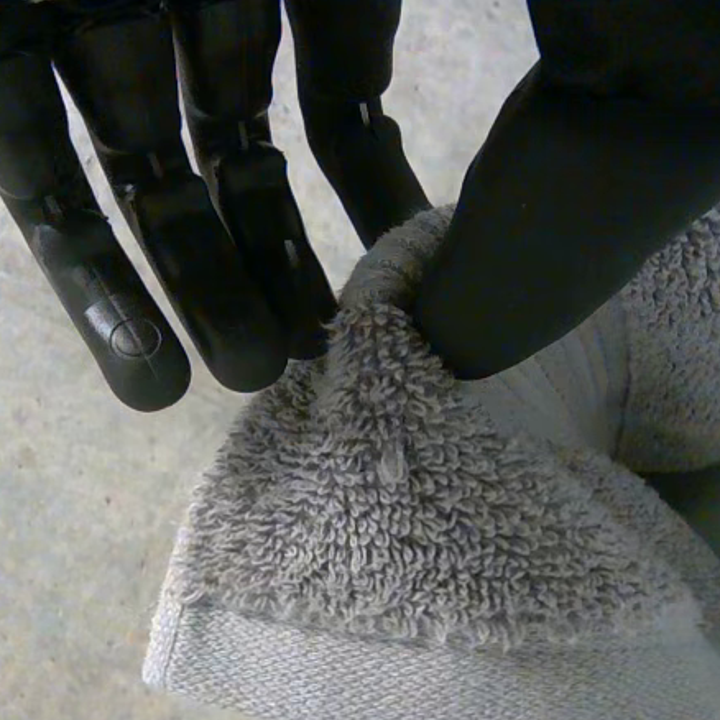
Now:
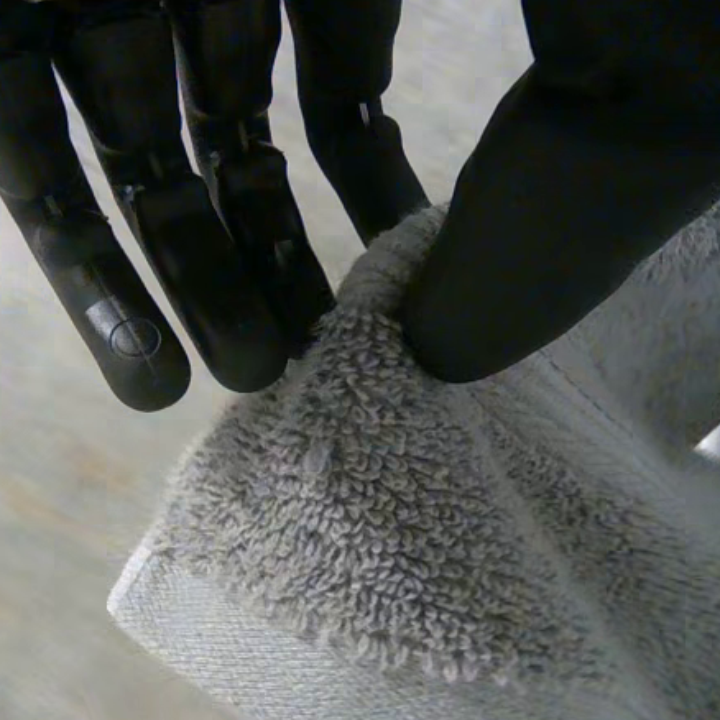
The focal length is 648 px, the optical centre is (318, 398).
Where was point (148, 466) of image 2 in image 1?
[12, 564]
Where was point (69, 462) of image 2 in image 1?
out of view
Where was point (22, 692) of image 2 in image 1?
out of view
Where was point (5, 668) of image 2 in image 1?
out of view
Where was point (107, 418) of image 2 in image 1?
out of view
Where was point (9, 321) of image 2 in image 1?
out of view
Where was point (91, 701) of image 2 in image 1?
out of view
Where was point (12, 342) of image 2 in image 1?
out of view
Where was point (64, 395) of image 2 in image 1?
out of view
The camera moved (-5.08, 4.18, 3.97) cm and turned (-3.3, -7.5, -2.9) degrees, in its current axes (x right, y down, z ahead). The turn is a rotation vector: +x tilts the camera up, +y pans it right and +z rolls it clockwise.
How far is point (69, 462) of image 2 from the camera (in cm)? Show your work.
Match in image 1: out of view, so can't triangulate
Estimated depth ~ 56.9 cm
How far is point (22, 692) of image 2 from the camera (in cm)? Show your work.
Match in image 1: out of view, so can't triangulate
Estimated depth ~ 53.2 cm
